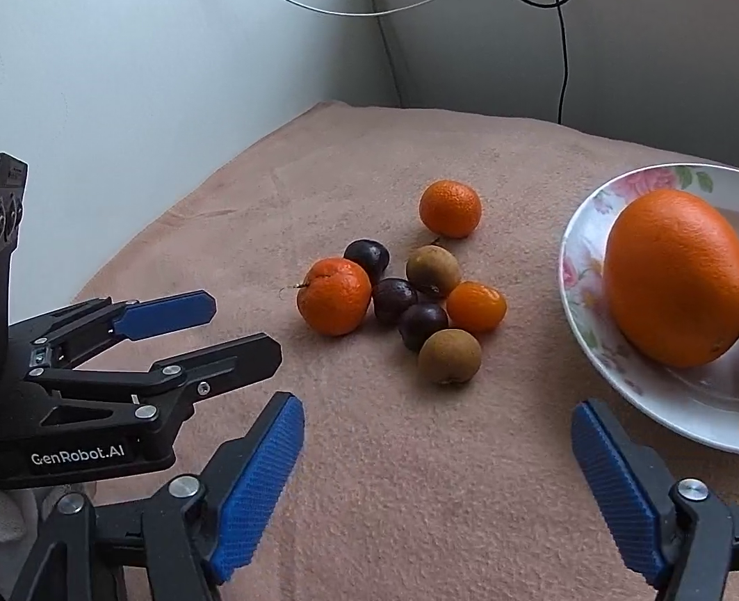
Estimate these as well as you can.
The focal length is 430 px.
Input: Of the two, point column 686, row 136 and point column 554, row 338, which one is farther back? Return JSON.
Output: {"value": "point column 686, row 136"}
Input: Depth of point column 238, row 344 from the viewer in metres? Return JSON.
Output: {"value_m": 0.161}
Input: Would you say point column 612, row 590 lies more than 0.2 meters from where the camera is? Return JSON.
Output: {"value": false}
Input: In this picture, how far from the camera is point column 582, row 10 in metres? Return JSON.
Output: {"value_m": 0.325}
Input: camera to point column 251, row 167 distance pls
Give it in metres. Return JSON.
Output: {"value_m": 0.428}
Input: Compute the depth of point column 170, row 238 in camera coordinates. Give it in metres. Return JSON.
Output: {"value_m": 0.379}
